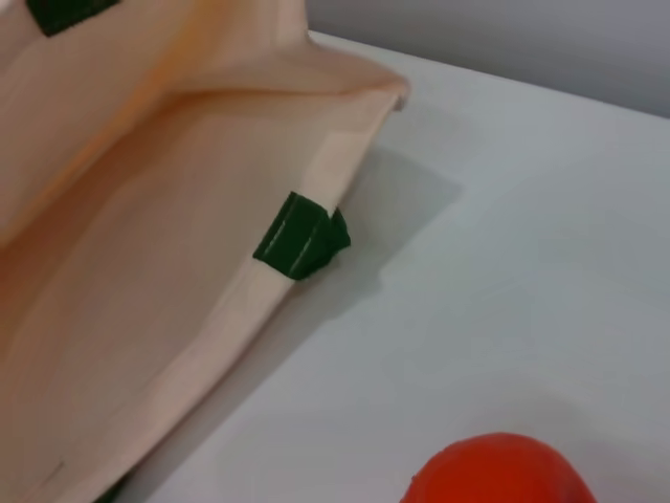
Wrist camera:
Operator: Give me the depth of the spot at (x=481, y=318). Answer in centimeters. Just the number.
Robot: 28.9
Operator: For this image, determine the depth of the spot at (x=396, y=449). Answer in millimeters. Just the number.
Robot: 265
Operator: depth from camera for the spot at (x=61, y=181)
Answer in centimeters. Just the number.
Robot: 34.5
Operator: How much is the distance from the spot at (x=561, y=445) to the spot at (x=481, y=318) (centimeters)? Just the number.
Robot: 6.5
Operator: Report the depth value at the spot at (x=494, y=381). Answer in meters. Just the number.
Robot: 0.269
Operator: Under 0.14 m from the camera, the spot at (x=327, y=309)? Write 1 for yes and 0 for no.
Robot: 0
